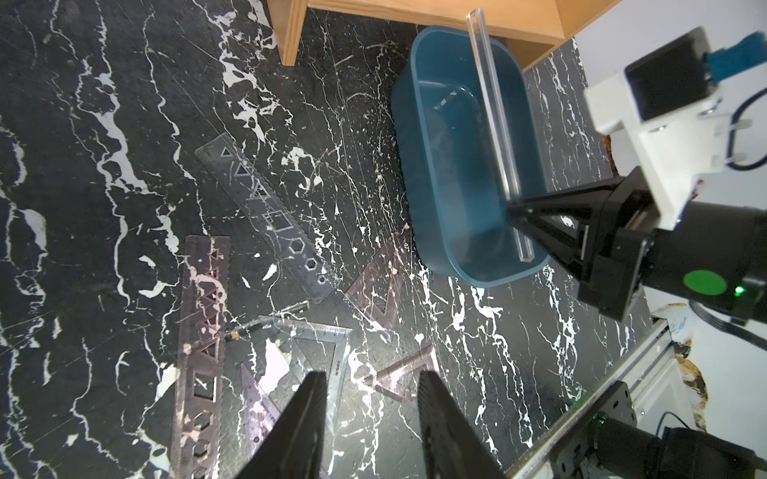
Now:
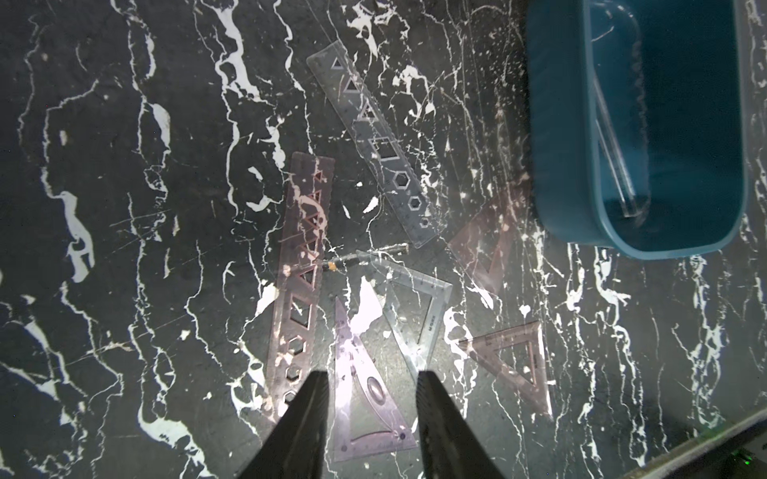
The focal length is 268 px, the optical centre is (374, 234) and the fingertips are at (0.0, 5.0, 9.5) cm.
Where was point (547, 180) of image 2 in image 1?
[419, 230]
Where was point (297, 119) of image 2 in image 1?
[188, 206]
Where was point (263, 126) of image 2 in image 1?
[153, 216]
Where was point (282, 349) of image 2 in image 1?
[187, 428]
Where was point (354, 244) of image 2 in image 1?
[256, 310]
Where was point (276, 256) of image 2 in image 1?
[175, 337]
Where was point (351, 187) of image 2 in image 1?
[248, 259]
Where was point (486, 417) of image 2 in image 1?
[396, 441]
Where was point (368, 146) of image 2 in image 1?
[262, 220]
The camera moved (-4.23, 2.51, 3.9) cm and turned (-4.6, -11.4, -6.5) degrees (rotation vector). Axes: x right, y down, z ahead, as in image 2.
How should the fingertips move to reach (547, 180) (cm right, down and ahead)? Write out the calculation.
In image 1: (419, 230)
Lens distortion: small
Corrected for the turn = (419, 230) rotated by (4.6, 11.4, 6.5) degrees = (478, 216)
Shift in x = 478 - 547 = -69 px
Pixels from centre = 478 - 374 = 104 px
Depth = (focal length * move right - pixels from centre * move ahead) / shift = (268 * (-4.23) - 104 * 3.9) / (-69) = (-1133.64 - 405.6) / (-69) = -1539.24 / (-69) = 22.3 cm
Right of the camera ~ 14.4 cm
Down from the camera ~ -4.2 cm
From the fingertips = (right, down, depth) - fingertips = (14.4, -4.2, 22.3) - (0.0, 5.0, 9.5) = (14.4, -9.2, 12.8) cm
If I closed now, would that point be between the fingertips? no
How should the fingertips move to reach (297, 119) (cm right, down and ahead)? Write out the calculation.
In image 1: (188, 206)
Lens distortion: small, but non-square pixels can throw off triangulation
Depth by eye ~ 19.6 cm
Right of the camera ~ -5.7 cm
Down from the camera ~ -7.8 cm
From the fingertips = (right, down, depth) - fingertips = (-5.7, -7.8, 19.6) - (0.0, 5.0, 9.5) = (-5.7, -12.8, 10.1) cm
If I closed now, would that point be between the fingertips? no
